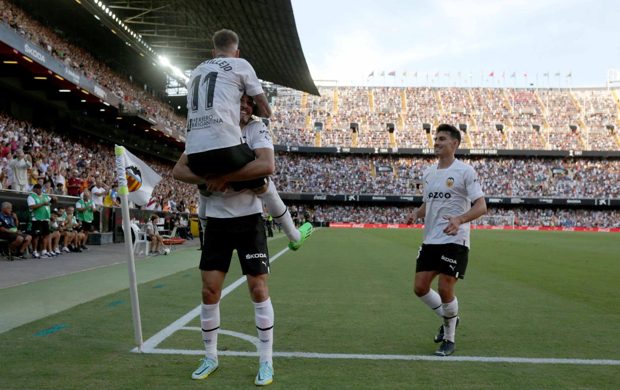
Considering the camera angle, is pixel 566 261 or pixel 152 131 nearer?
pixel 566 261

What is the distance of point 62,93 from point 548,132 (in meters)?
53.9

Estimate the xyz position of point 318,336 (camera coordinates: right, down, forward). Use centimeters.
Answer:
(8, 137, 471)

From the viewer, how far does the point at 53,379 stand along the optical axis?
3.22 metres

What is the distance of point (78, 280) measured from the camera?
8.28 m

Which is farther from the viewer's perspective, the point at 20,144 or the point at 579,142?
the point at 579,142

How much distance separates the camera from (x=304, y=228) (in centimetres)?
422

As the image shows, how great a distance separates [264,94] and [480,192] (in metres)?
2.19

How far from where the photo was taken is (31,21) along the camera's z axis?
23.2 metres

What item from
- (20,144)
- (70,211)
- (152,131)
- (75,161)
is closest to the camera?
(70,211)

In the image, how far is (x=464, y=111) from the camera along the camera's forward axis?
203ft

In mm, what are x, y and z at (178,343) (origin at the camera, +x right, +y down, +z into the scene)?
(-1156, 1308, 4266)

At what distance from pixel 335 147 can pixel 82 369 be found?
5494 centimetres

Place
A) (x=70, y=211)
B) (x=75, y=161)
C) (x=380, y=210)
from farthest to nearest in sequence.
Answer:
(x=380, y=210)
(x=75, y=161)
(x=70, y=211)

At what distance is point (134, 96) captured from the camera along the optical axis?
33.7 metres

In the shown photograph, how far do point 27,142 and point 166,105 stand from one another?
25.1m

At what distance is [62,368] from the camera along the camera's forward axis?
11.3 feet

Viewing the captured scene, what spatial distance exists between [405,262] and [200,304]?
774 centimetres

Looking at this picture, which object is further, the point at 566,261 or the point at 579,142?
the point at 579,142

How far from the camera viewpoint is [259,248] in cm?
345

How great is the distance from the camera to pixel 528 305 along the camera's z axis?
22.3 feet

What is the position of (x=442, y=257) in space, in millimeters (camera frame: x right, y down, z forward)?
(1194, 561, 4402)

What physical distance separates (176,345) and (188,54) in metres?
33.3
